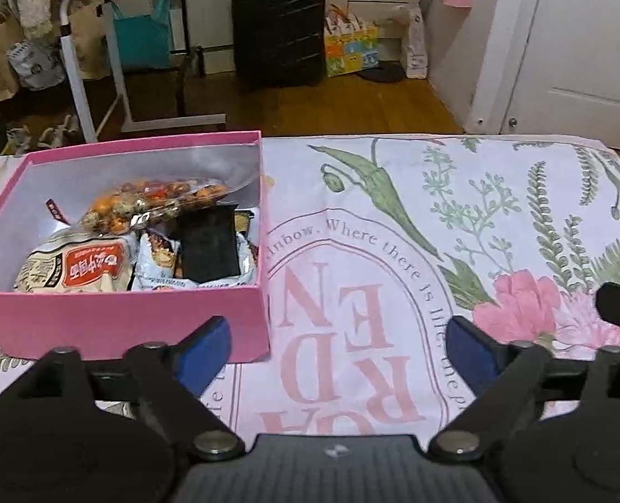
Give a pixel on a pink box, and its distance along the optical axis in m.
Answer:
[118, 321], 0.290 m

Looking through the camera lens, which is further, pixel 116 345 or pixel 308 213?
pixel 308 213

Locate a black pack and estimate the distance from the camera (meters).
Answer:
(210,249), 0.358 meters

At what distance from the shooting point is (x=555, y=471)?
0.157 feet

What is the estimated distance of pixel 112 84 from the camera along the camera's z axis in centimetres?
136.5

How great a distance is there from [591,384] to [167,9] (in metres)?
1.664

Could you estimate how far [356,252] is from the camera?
1.435 ft

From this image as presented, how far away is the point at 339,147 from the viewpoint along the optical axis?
22.70 inches

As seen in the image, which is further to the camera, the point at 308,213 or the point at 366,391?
the point at 308,213

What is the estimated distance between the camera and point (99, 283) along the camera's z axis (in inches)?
11.86

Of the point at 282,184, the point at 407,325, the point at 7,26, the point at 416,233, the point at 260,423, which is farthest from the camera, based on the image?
the point at 7,26

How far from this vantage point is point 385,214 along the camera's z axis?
0.475 meters

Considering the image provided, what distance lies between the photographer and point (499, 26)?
1.085m

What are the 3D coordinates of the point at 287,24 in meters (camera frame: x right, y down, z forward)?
(-0.096, -0.851, 1.384)

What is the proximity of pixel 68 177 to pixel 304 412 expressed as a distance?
35.9 centimetres

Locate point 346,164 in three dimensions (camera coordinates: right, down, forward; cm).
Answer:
(4.9, -11.6, 54.2)

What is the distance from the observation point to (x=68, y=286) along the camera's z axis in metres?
0.315

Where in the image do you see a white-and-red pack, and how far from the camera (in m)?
[79, 265], 0.317 m

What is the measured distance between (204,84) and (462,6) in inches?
42.54

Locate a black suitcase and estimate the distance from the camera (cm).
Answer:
[278,23], 137.4 cm

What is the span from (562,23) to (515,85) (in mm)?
300

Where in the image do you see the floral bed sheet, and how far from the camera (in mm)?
(439, 228), 458 mm
